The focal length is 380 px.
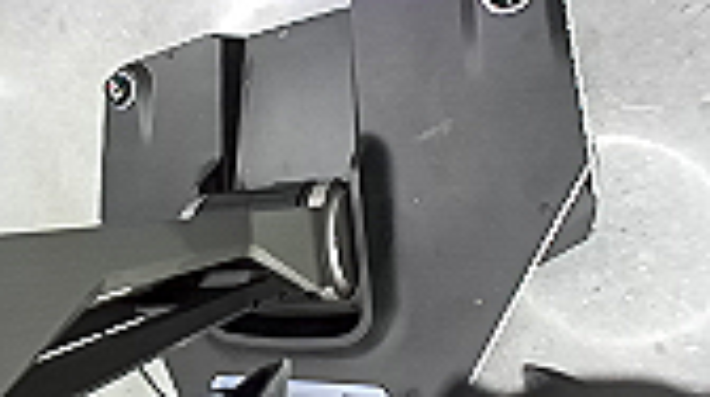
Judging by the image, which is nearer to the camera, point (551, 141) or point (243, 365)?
point (551, 141)

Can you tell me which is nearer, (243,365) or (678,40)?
(243,365)

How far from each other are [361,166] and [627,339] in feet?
1.690

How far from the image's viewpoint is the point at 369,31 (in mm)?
446

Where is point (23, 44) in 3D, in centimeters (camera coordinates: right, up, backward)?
(-94.6, 44.3, -108.8)

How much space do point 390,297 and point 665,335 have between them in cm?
47.7

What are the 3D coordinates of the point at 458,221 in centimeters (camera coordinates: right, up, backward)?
(10.4, -2.3, -38.1)

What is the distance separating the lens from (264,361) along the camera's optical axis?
431mm

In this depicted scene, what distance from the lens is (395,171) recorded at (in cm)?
40.6

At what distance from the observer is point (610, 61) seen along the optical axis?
59.4cm

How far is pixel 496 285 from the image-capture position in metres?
0.363

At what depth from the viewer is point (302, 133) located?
0.501m

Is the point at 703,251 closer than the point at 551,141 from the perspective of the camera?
No

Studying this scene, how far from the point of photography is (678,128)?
566 mm

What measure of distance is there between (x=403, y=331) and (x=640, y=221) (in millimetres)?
449

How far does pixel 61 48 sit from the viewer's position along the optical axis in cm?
102.8

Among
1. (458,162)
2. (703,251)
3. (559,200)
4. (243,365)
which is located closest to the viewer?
(559,200)

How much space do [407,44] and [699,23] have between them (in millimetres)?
466

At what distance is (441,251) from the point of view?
1.251 feet

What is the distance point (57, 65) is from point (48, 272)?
3.908 feet

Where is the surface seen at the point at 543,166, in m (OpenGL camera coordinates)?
(0.182, 0.031, -0.366)

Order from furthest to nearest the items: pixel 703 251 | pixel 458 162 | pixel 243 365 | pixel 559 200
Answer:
pixel 703 251
pixel 243 365
pixel 458 162
pixel 559 200

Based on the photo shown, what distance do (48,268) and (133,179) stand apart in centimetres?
45.7
